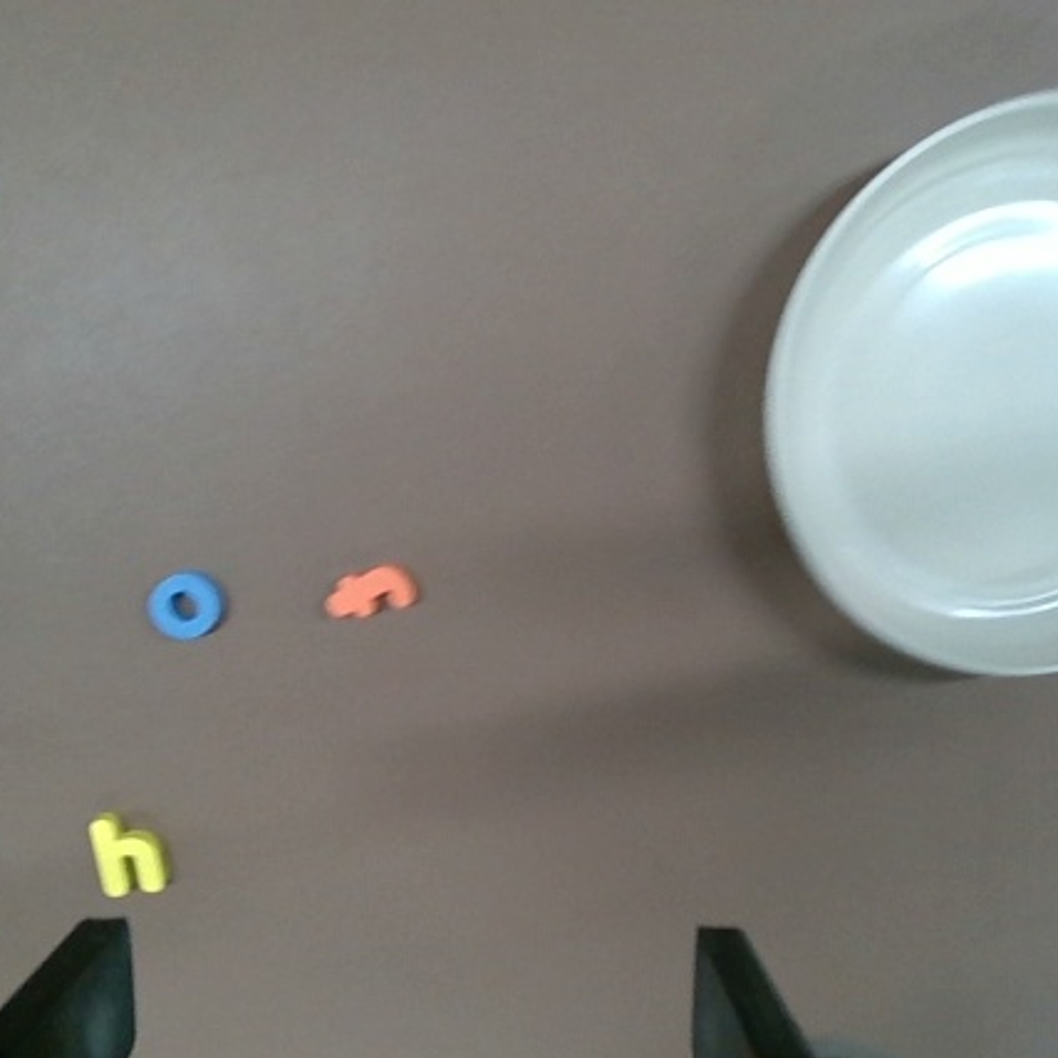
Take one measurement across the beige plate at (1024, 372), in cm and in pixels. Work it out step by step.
Actual span ≈ 19.8 cm
Edges: (1017, 100), (1017, 675)
Span in the image = 675 − 100 = 575 px
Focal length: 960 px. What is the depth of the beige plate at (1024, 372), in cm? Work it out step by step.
Depth = focal length × actual span ÷ span in the image = 960 × 19.8 ÷ 575 = 33.1 cm
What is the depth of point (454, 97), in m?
0.33
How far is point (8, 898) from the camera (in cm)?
38.8
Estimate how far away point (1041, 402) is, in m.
0.35
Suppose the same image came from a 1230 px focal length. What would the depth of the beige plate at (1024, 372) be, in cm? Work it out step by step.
Depth = focal length × actual span ÷ span in the image = 1230 × 19.8 ÷ 575 = 42.4 cm
